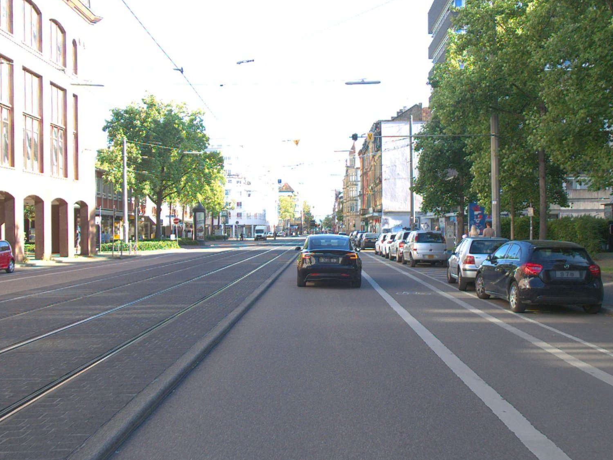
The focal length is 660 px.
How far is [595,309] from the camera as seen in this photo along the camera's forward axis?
1324cm

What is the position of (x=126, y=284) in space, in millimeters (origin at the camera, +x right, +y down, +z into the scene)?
(-5541, 1581, 20600)

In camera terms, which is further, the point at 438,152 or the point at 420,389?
the point at 438,152

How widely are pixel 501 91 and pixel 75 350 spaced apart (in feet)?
81.3

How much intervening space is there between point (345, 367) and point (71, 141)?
39993 millimetres

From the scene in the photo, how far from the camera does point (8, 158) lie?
3599 cm

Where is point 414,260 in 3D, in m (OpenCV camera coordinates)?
(4.92, 1.32, 30.03)

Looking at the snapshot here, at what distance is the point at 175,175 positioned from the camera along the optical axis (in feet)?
253

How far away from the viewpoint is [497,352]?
893 cm

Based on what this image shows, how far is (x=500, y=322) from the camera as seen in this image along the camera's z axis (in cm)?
1199

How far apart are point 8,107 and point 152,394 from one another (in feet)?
111

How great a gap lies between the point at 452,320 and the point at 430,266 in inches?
738

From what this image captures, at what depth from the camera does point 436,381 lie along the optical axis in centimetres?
708

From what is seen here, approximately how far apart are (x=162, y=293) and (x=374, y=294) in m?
5.50

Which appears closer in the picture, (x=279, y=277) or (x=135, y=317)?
(x=135, y=317)

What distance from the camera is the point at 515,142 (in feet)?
104

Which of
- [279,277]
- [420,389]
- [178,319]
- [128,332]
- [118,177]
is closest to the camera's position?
[420,389]

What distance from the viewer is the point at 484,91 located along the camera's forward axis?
2848cm

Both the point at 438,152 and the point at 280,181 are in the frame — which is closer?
the point at 438,152

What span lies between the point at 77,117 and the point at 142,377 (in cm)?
4172

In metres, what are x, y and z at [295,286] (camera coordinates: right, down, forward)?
(-0.32, 1.60, 19.52)

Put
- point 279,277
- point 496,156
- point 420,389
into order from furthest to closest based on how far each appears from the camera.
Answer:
point 496,156, point 279,277, point 420,389

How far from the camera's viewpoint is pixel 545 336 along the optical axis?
33.8 ft
